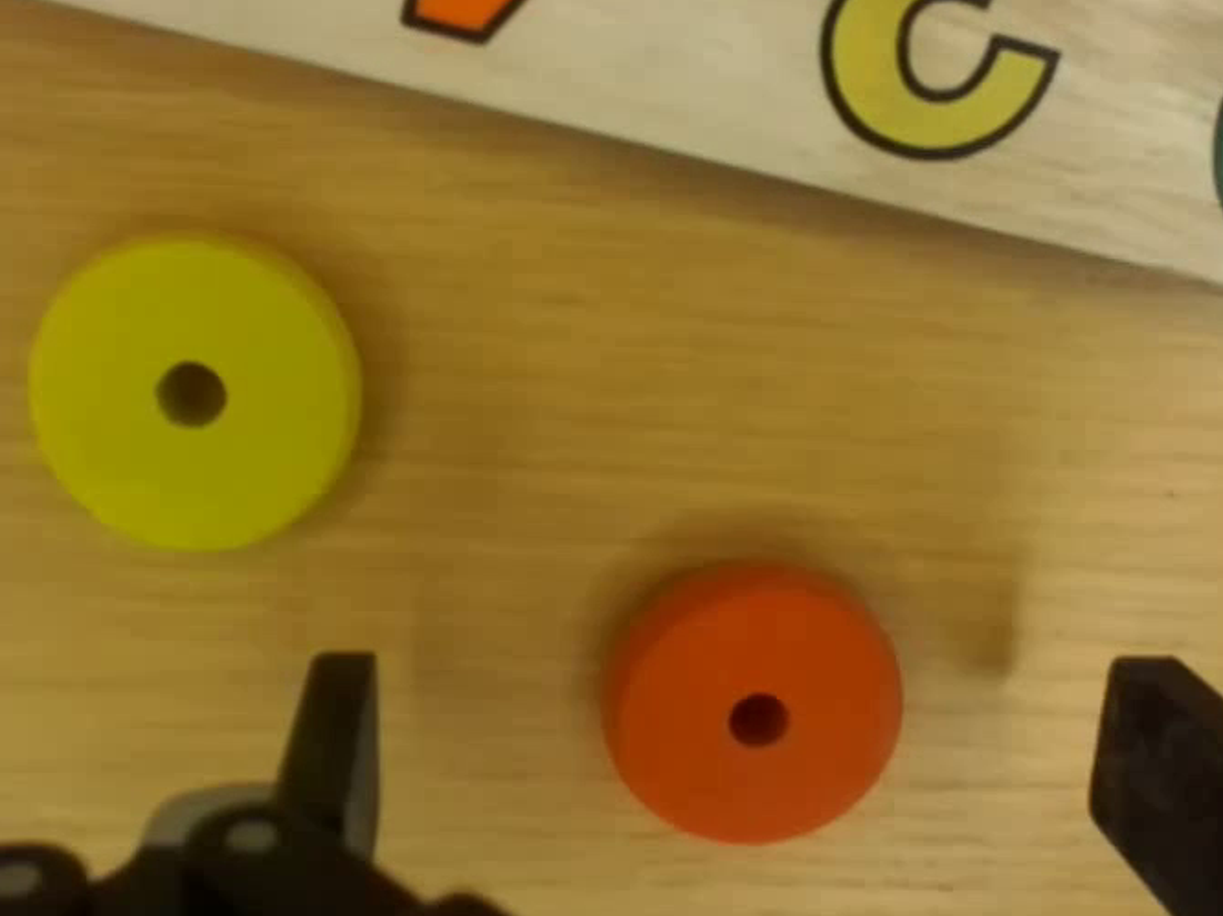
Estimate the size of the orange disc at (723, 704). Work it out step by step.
Real span ≈ 3.7 cm
Endpoints: (605, 704), (900, 704)
Apparent span = 900 - 605 = 295 px
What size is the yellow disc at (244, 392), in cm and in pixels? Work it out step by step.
Real span ≈ 3.7 cm
Endpoints: (30, 392), (360, 392)
Apparent span = 360 - 30 = 330 px
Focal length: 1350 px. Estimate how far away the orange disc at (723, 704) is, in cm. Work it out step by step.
Distance from the camera = focal length × real span / apparent span = 1350 × 3.7 / 295 = 16.9 cm
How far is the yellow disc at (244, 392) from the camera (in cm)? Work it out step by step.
Distance from the camera = focal length × real span / apparent span = 1350 × 3.7 / 330 = 15.1 cm
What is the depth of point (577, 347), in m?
0.162
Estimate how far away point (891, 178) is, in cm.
14.5
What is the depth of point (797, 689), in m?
0.165
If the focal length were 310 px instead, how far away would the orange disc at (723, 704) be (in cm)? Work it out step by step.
Distance from the camera = focal length × real span / apparent span = 310 × 3.7 / 295 = 3.9 cm
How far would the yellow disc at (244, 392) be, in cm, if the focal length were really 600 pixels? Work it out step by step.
Distance from the camera = focal length × real span / apparent span = 600 × 3.7 / 330 = 6.7 cm
